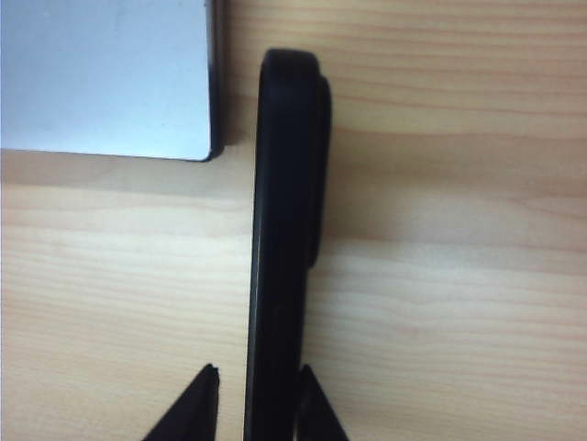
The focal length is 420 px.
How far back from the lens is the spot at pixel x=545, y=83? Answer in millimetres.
134 millimetres.
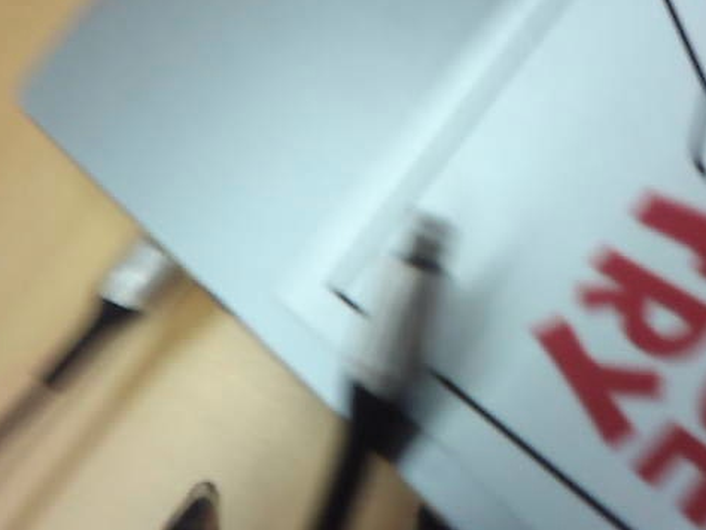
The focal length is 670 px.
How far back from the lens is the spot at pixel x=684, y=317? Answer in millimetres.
84 millimetres.
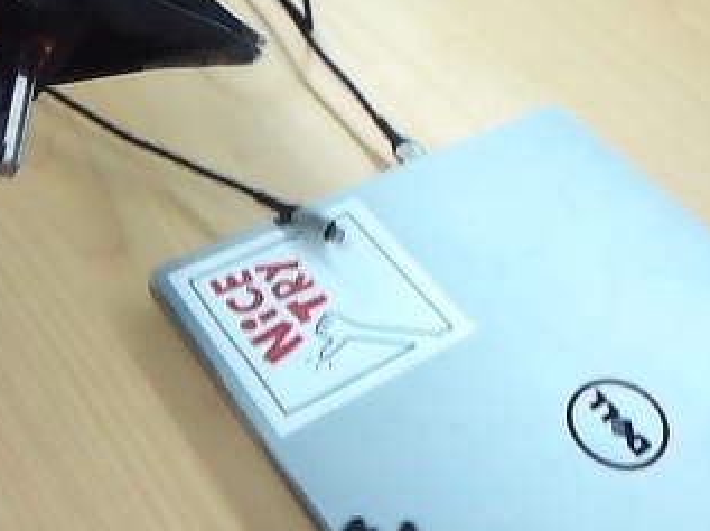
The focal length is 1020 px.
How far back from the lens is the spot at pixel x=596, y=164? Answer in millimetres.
489 millimetres.
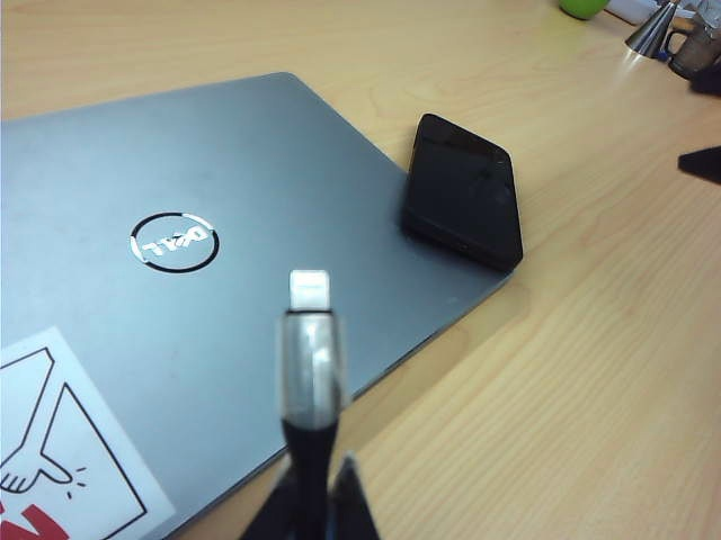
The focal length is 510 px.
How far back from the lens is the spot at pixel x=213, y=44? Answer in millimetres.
423 millimetres.
